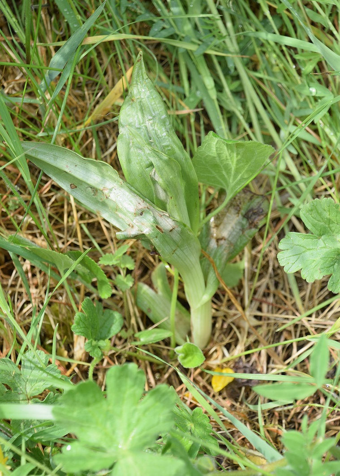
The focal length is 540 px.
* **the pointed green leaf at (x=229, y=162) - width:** 1.4 in.
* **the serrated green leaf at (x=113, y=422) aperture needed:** 1.8 in.
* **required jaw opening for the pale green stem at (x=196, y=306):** 0.5 in.
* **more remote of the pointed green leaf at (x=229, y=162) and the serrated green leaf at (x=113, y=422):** The pointed green leaf.
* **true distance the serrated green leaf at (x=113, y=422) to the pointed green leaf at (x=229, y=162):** 5.3 in.
